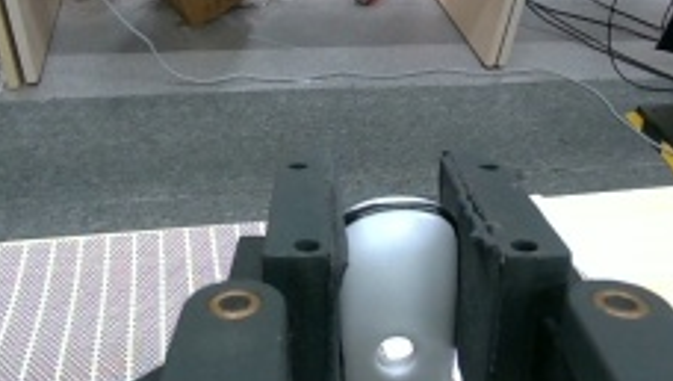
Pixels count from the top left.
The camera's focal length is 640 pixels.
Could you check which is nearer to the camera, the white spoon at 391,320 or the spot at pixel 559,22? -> The white spoon at 391,320.
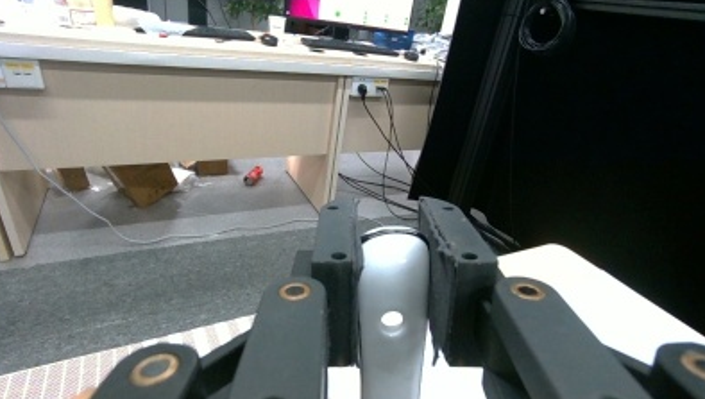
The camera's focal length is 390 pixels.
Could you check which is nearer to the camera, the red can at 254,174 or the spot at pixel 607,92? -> The spot at pixel 607,92.
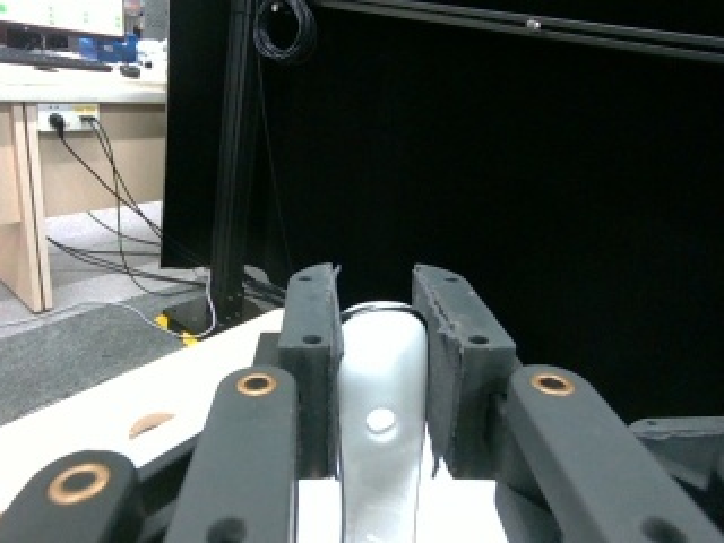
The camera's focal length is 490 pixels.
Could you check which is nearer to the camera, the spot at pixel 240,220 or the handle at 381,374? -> The handle at 381,374.
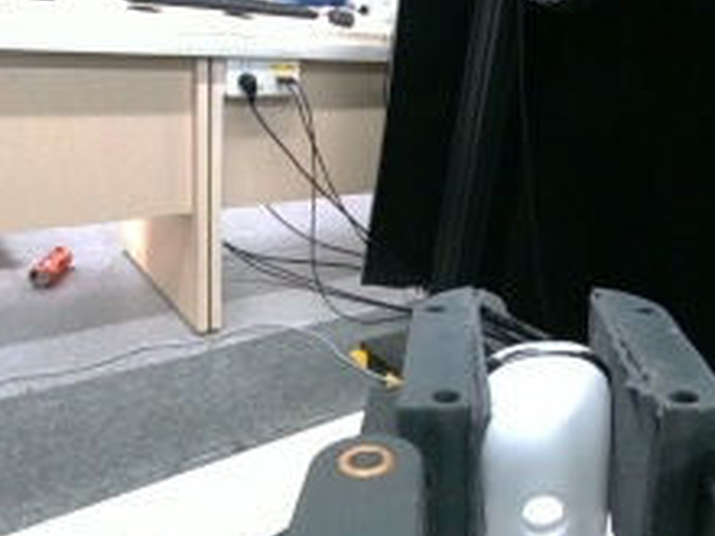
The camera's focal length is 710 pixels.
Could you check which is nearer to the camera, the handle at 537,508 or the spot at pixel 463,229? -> The handle at 537,508.
